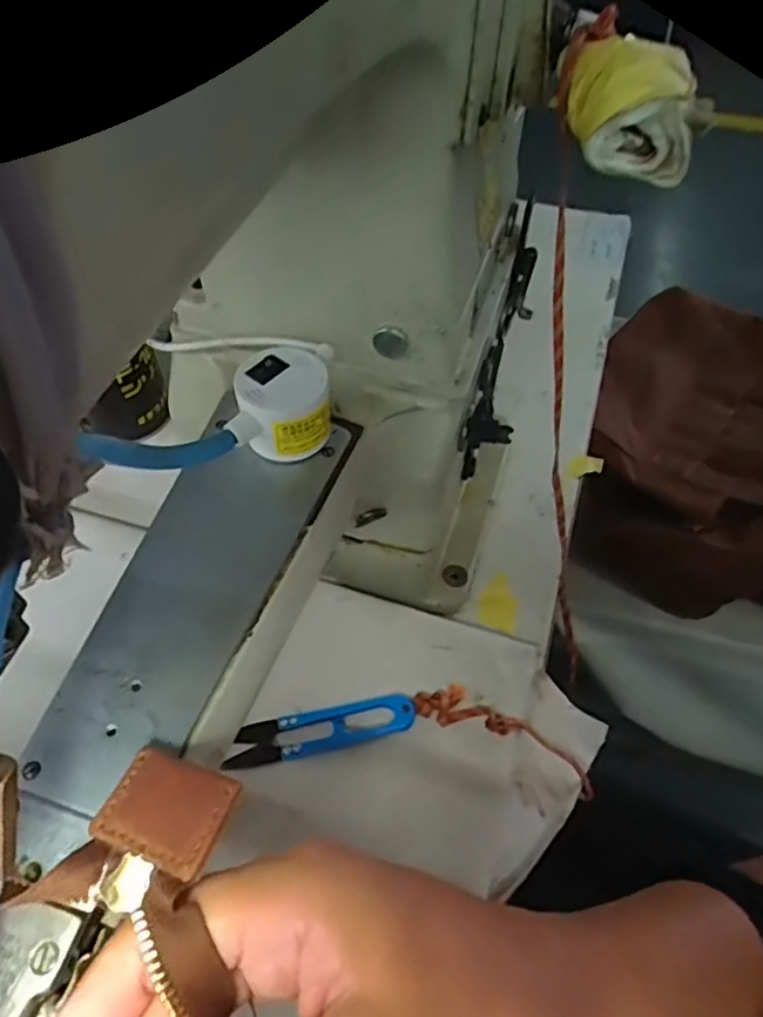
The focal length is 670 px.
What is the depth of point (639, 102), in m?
0.191
